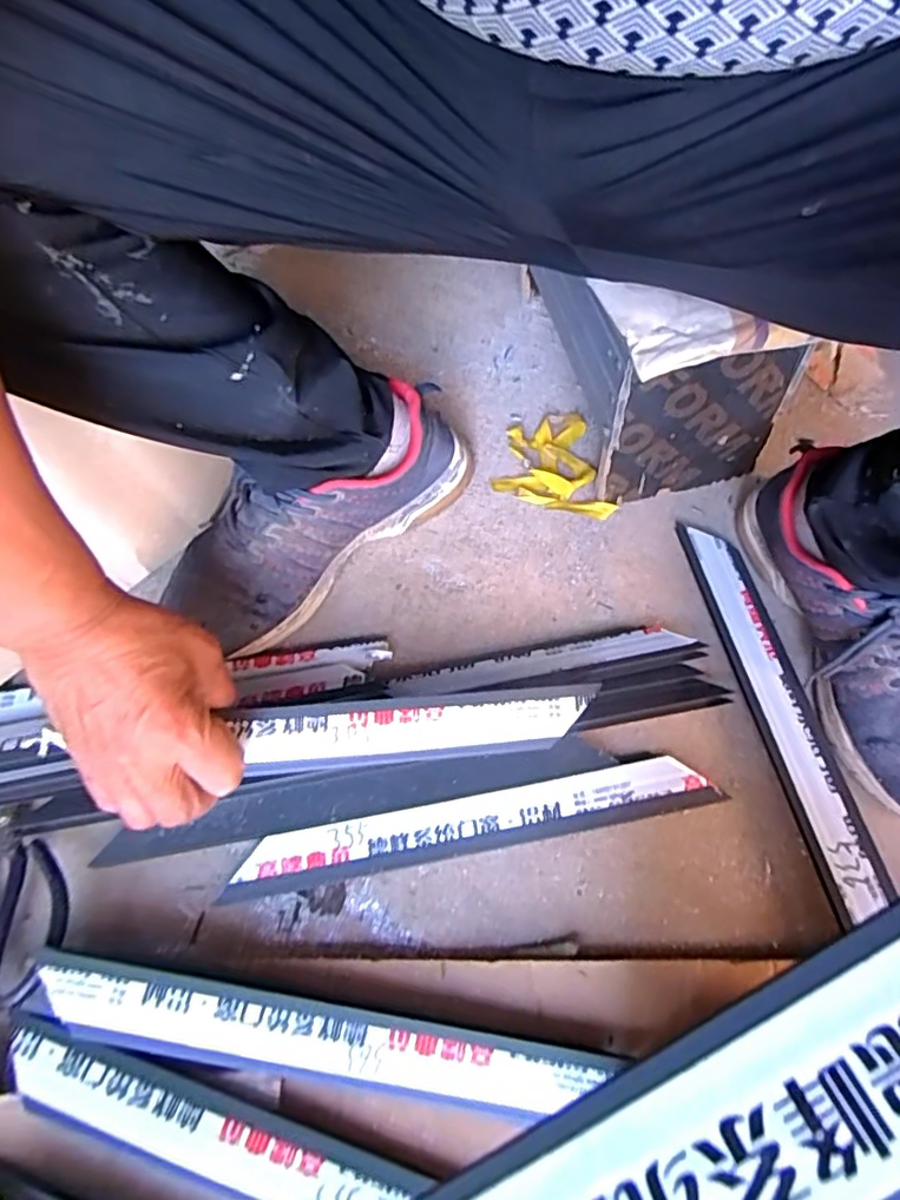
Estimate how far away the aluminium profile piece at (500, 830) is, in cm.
47.3
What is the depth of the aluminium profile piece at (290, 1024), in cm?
40.4
